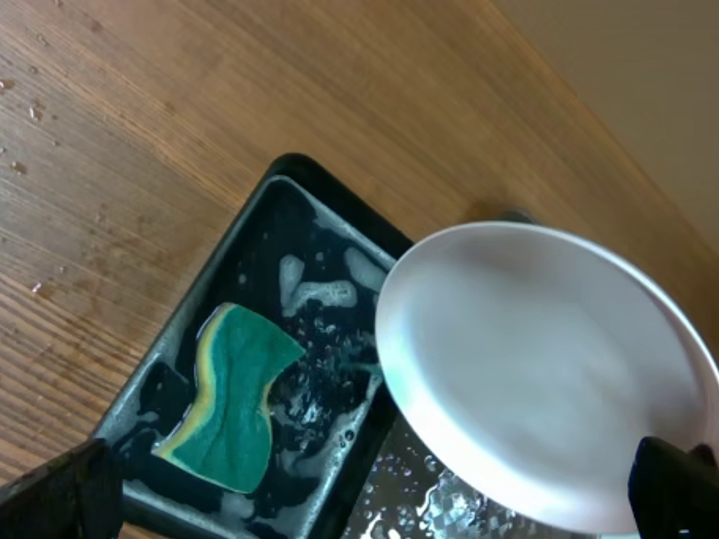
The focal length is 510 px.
[request] From the tips of the fingers, how far is it to the black tray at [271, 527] in centimetres? Number only.
[reply] 32.7
[request] my fingertips and the green sponge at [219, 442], less than 54 centimeters apart? Reply YES or NO.
[reply] YES.
